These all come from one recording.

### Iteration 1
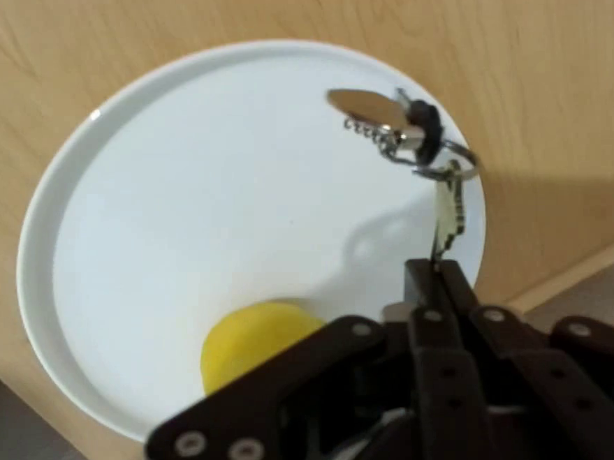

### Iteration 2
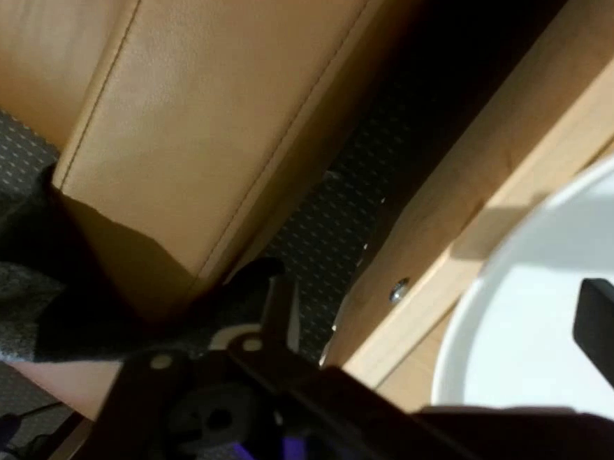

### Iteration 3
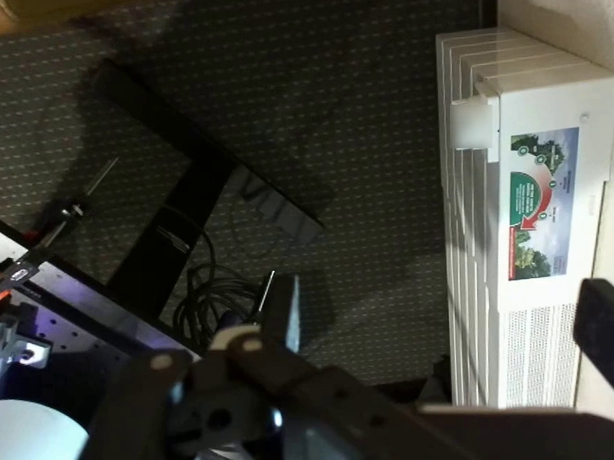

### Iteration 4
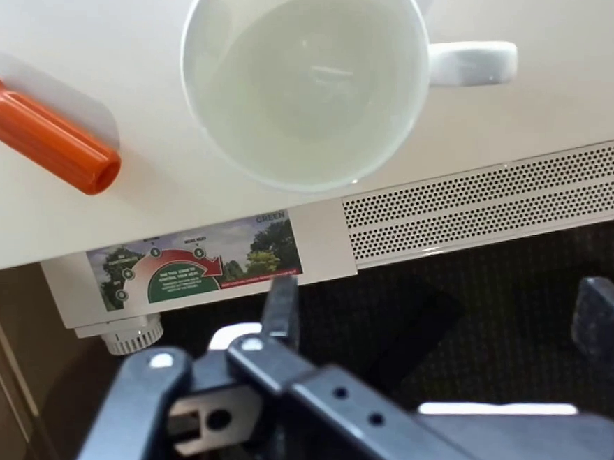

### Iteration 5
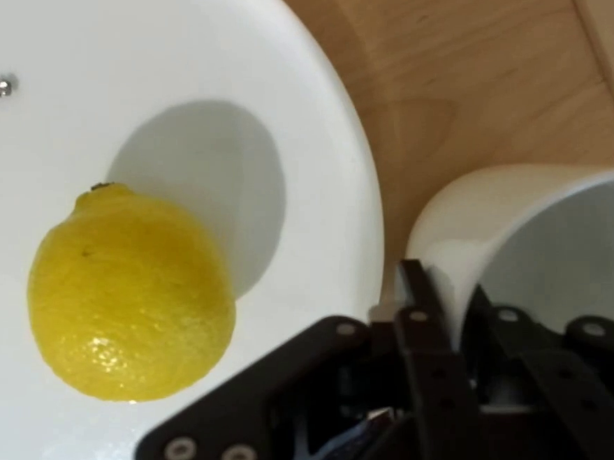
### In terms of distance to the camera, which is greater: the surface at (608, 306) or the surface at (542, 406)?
The surface at (608, 306).

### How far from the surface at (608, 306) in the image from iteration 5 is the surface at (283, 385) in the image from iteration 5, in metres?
About 0.151m apart.

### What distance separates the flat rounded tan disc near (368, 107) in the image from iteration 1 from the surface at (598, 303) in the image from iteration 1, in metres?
Best guess: 0.295m.

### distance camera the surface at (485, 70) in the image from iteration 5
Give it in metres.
I'd estimate 0.194m.

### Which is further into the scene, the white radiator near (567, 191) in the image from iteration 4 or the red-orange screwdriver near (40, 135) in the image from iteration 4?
The white radiator sits farther back.

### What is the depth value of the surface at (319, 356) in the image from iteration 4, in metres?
1.225m or so.

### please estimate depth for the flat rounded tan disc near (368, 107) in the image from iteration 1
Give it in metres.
About 0.274m from the camera.

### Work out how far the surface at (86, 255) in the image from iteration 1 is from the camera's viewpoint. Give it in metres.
Looks like 0.268m.

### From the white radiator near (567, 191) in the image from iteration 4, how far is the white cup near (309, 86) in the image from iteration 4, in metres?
Best guess: 0.302m.

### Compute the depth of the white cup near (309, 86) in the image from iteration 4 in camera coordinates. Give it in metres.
Its depth is about 0.280m.

